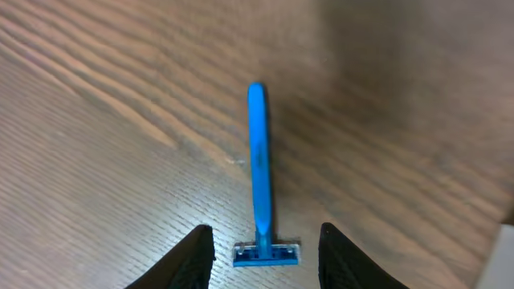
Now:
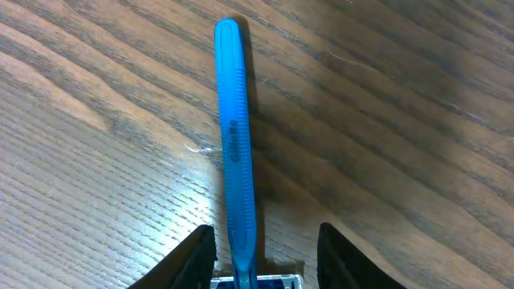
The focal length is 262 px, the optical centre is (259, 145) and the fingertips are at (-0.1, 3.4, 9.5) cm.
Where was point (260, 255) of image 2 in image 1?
[273, 232]
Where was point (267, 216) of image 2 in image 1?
[278, 206]
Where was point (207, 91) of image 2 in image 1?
[242, 126]
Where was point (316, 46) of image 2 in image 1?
[307, 100]
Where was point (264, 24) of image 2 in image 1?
[277, 87]
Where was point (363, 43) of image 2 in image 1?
[336, 100]
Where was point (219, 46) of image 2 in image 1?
[251, 100]
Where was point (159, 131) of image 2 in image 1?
[210, 150]
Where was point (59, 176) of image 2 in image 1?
[142, 178]
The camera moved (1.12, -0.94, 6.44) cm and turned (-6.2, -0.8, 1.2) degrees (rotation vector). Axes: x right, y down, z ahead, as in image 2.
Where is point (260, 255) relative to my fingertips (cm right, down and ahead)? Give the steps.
Match in image 1: (273, 232)
Lens distortion: small
Corrected for the turn = (273, 232) rotated by (6.2, 0.8, -1.2) degrees = (278, 201)
Disparity in y = 201 - 255 = -54 px
Pixels from centre = 201 - 145 = 56 px
Depth = (focal length * move down - pixels from centre * move ahead) / disparity = (262 * (-0.94) - 56 * 6.44) / (-54) = (-246.28 - 360.64) / (-54) = -606.92 / (-54) = 11.2 cm
Right of the camera = (x - centre x) * depth / focal length = (260 - 259) * 11.2 / 262 = 0.0 cm
Down from the camera = (y - centre y) * depth / focal length = (255 - 145) * 11.2 / 262 = 4.7 cm
From the fingertips = (right, down, depth) - fingertips = (0.0, 4.7, 11.2) - (-0.1, 3.4, 9.5) = (0.1, 1.3, 1.7) cm
Is that point where the fingertips would close? no
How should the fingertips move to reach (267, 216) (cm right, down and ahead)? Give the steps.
Match in image 1: (278, 206)
Lens distortion: small
Corrected for the turn = (278, 206) rotated by (6.2, 0.8, -1.2) degrees = (282, 176)
Disparity in y = 176 - 216 = -40 px
Pixels from centre = 176 - 145 = 31 px
Depth = (focal length * move down - pixels from centre * move ahead) / disparity = (262 * (-0.94) - 31 * 6.44) / (-40) = (-246.28 - 199.64) / (-40) = -445.92 / (-40) = 11.1 cm
Right of the camera = (x - centre x) * depth / focal length = (267 - 259) * 11.1 / 262 = 0.3 cm
Down from the camera = (y - centre y) * depth / focal length = (216 - 145) * 11.1 / 262 = 3.0 cm
From the fingertips = (right, down, depth) - fingertips = (0.3, 3.0, 11.1) - (-0.1, 3.4, 9.5) = (0.4, -0.4, 1.6) cm
Is that point where the fingertips would close? no
